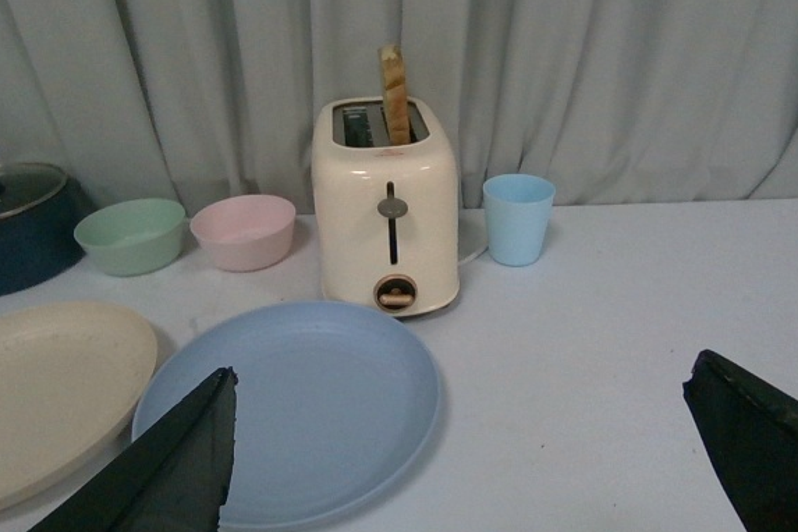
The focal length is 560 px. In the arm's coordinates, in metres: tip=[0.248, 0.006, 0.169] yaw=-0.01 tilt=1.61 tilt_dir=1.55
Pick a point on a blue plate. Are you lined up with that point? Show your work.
Blue plate: at (298, 408)
Spot straight below the gripper: below the picture
Offset right in the picture ≈ -0.092 m
Offset up in the picture ≈ 0.250 m
Picture right, in the arm's axes = (cos(yaw), sin(yaw)) = (cos(-0.01), sin(-0.01)) = (1.000, -0.010)
Picture up, in the arm's axes = (-sin(yaw), cos(yaw)) = (0.010, 1.000)
Move = offset right · picture right + offset up · picture up = -0.092 · (1.000, -0.010) + 0.250 · (0.010, 1.000) = (-0.089, 0.251) m
Target = tip + move = (0.248, 0.006) + (-0.089, 0.251) = (0.159, 0.257) m
Length of the move = √((-0.089)² + 0.251²) = 0.266 m
Lined up (within 0.02 m)? 0.266 ≥ 0.02, so no
